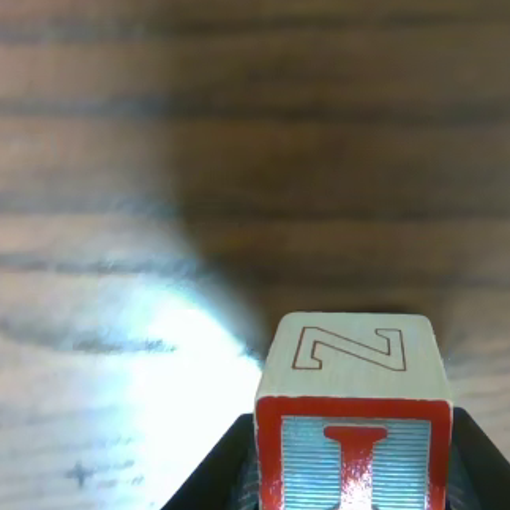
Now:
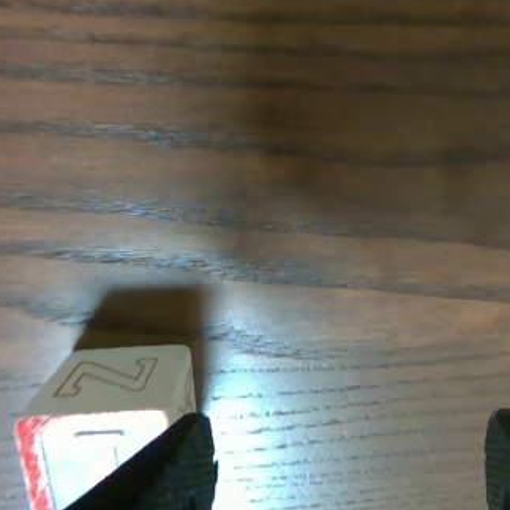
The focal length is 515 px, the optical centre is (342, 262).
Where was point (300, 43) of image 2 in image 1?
out of view
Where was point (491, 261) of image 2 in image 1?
out of view
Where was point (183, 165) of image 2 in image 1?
[182, 141]
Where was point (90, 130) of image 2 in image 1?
[59, 104]
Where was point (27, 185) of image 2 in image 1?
out of view
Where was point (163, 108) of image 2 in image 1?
[148, 67]
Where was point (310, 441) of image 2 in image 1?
hidden
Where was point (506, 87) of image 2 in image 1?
out of view
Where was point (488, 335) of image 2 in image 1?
out of view
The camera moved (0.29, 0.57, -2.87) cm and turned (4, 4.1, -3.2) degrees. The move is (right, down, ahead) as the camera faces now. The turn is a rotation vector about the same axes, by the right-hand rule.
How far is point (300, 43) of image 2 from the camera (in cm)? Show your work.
Same point in image 1: out of view, so can't triangulate
Estimated depth: about 11.5 cm
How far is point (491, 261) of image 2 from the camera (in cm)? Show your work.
Same point in image 1: out of view, so can't triangulate
Estimated depth: about 13.6 cm
